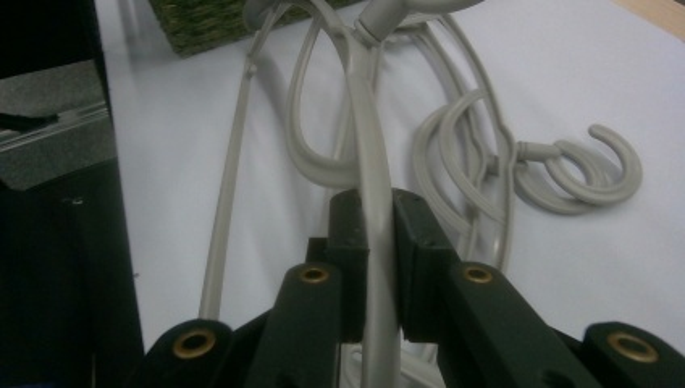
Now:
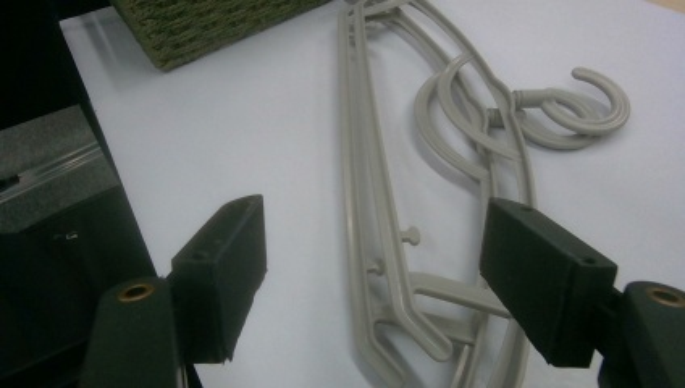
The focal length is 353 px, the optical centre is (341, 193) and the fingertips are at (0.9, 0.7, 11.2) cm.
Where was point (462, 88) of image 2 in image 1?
[469, 126]
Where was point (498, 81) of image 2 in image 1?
[505, 127]
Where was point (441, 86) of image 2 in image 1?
[446, 122]
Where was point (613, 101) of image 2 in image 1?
[625, 168]
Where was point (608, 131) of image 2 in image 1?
[609, 202]
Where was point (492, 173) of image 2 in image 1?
[473, 228]
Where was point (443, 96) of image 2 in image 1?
[444, 134]
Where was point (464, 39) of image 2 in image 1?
[483, 72]
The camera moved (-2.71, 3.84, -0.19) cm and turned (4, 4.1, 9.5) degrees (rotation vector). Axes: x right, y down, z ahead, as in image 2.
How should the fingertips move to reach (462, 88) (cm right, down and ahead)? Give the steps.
Match in image 1: (469, 126)
Lens distortion: small
With the camera's turn undone = (469, 126) rotated by (-4, -4.1, -9.5) degrees = (430, 135)
Parallax in y = 135 - 88 = 47 px
Pixels from centre = 135 - 193 = -58 px
Depth = (focal length · move down - pixels from centre · move ahead) / parallax = (353 · 3.84 - (-58) · (-0.19)) / 47 = (1355.52 - 11.02) / 47 = 1344.5 / 47 = 28.6 cm
Right of the camera ≈ 9.9 cm
Down from the camera ≈ -8.7 cm
From the fingertips = (right, down, depth) - fingertips = (9.9, -8.7, 28.6) - (0.9, 0.7, 11.2) = (9.0, -9.4, 17.4) cm
Is that point where the fingertips would close? no
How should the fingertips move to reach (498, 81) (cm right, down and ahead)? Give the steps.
Match in image 1: (505, 127)
Lens distortion: small
With the camera's turn undone = (505, 127) rotated by (-4, -4.1, -9.5) degrees = (463, 131)
Parallax in y = 131 - 81 = 50 px
Pixels from centre = 131 - 193 = -62 px
Depth = (focal length · move down - pixels from centre · move ahead) / parallax = (353 · 3.84 - (-62) · (-0.19)) / 50 = (1355.52 - 11.78) / 50 = 1343.74 / 50 = 26.9 cm
Right of the camera ≈ 12.1 cm
Down from the camera ≈ -8.7 cm
From the fingertips = (right, down, depth) - fingertips = (12.1, -8.7, 26.9) - (0.9, 0.7, 11.2) = (11.2, -9.4, 15.7) cm
Is that point where the fingertips would close? no
